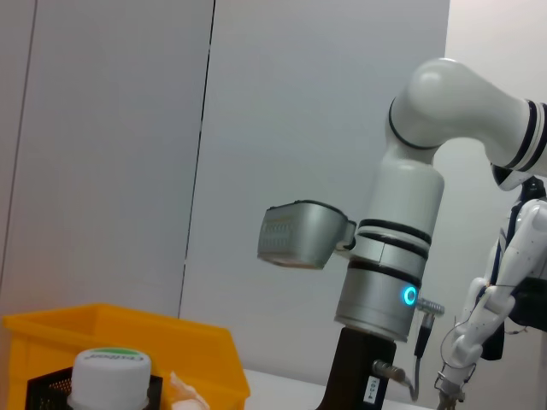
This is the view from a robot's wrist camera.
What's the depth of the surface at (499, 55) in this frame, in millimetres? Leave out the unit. 2413
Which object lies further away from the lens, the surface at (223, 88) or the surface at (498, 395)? surface at (498, 395)
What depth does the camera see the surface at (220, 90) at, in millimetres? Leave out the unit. 947
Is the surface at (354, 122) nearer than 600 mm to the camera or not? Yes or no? No.
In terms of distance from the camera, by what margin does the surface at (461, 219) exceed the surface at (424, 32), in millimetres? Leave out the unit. 1588
